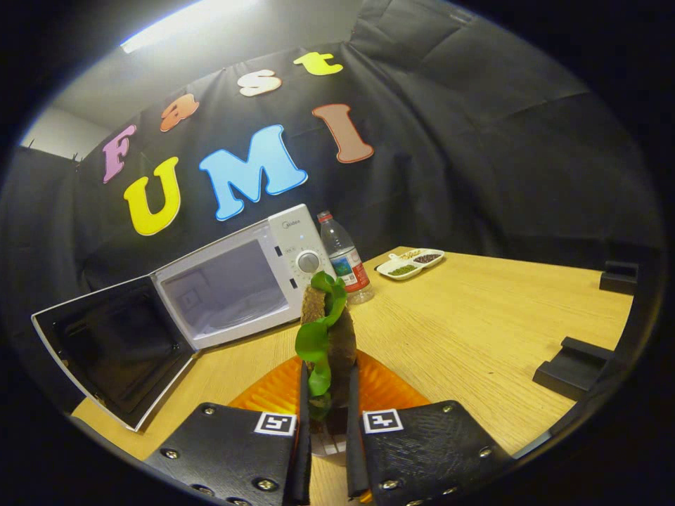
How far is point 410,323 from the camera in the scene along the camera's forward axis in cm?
30.0

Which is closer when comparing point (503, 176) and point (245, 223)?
point (503, 176)

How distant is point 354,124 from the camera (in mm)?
743

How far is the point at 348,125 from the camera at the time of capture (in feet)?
2.424

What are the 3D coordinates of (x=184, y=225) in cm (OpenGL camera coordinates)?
(-54.6, 12.1, -69.2)

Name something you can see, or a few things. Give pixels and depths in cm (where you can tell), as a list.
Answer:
- orange ribbed plate (386, 390): 8.4 cm
- sandwich (335, 332)

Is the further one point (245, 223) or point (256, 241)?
point (245, 223)

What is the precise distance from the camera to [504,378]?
0.130 metres

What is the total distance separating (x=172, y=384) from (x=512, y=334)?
556 millimetres

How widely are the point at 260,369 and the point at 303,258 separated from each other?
23.3 centimetres

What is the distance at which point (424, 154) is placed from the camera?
0.742 m

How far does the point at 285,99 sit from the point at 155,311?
36.98 inches

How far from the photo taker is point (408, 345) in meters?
0.252

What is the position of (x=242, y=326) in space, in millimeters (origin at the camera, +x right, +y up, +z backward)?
(-208, -183, -450)

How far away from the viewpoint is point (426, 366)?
0.656 feet

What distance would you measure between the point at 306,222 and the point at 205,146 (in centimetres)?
66.3

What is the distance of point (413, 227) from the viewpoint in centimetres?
80.6

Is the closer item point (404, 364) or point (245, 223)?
point (404, 364)
